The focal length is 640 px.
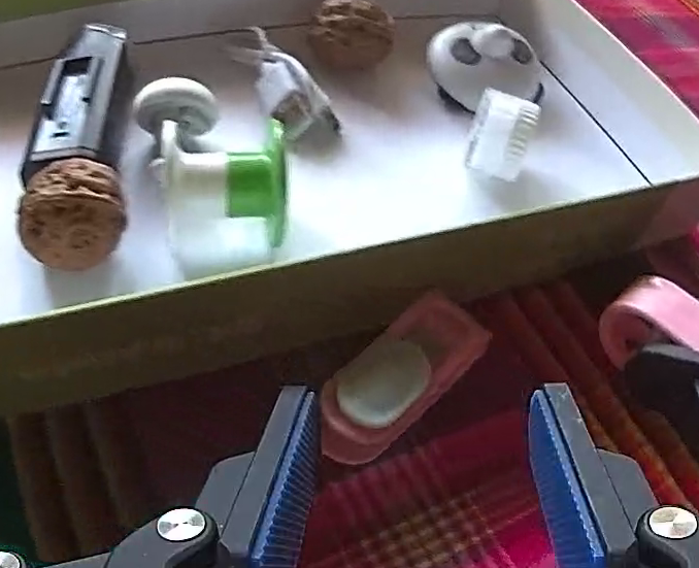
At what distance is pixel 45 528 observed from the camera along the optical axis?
121 mm

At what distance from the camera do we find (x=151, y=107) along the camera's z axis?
17.4 centimetres

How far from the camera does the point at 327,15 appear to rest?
216 millimetres

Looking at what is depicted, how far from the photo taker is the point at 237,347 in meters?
0.142

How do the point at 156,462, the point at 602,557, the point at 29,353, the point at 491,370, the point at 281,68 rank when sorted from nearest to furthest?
the point at 602,557
the point at 29,353
the point at 156,462
the point at 491,370
the point at 281,68

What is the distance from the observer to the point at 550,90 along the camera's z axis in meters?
0.245

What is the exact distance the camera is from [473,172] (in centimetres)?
20.6

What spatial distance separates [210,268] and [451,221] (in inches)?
2.90

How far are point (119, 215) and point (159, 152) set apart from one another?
0.149ft

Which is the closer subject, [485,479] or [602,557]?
[602,557]

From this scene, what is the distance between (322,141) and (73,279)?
0.301 feet

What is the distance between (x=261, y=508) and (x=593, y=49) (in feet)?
0.714

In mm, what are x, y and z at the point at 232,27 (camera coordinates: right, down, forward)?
(-48, -99, 232)

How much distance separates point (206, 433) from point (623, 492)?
0.305ft

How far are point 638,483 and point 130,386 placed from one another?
0.352 feet

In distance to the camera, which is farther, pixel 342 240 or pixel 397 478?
pixel 342 240

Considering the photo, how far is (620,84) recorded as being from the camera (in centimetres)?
21.9

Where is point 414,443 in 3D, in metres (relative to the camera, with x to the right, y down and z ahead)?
(0.015, 0.038, 0.147)

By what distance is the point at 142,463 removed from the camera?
0.134 meters

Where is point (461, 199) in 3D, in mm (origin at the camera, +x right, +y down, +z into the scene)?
(35, -27, 197)

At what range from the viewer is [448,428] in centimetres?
15.1

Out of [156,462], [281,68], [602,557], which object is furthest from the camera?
[281,68]

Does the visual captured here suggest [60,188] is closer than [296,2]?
Yes
